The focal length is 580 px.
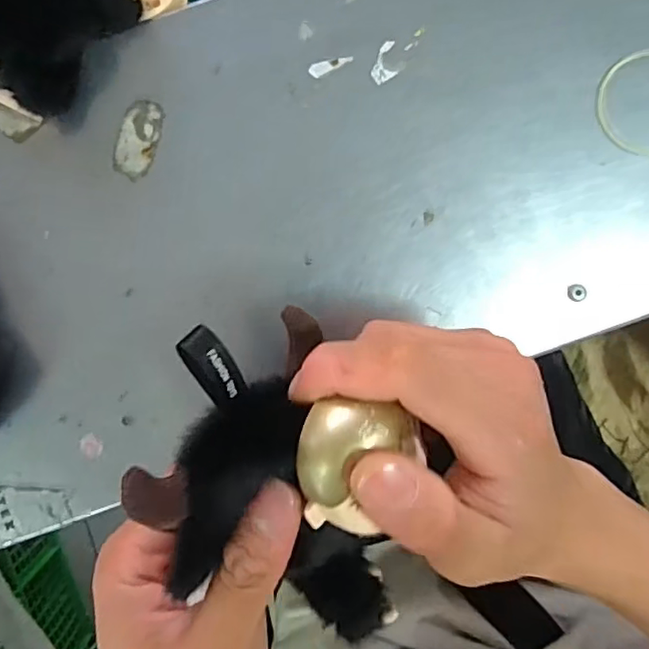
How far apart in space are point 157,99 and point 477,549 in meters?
0.256

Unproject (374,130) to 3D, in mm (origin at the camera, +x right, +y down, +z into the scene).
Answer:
(26, -104, 301)

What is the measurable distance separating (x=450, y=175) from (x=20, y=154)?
230 mm

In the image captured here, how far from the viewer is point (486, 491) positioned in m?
0.199

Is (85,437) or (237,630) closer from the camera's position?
(237,630)

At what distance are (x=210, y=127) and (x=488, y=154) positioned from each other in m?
0.147

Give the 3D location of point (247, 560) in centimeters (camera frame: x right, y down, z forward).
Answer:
(-2.5, 7.5, 19.5)

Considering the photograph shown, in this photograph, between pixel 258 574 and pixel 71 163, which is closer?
pixel 258 574

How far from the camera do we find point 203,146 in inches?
11.64

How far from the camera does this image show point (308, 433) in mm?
191

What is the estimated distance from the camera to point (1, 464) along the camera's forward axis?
30.2 cm

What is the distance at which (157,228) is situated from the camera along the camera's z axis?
29.9cm

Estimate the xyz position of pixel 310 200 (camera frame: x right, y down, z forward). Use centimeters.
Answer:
(-0.8, -6.6, 30.1)

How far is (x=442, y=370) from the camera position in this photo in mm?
185

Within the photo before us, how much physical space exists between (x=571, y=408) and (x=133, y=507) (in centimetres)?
35.9

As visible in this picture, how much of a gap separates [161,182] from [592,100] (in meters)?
0.230

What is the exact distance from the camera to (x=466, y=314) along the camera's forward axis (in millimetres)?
306

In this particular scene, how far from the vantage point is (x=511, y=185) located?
306 millimetres

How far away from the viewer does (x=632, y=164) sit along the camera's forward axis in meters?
0.306

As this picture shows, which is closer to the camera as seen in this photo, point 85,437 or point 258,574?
point 258,574

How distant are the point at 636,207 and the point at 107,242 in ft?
0.917
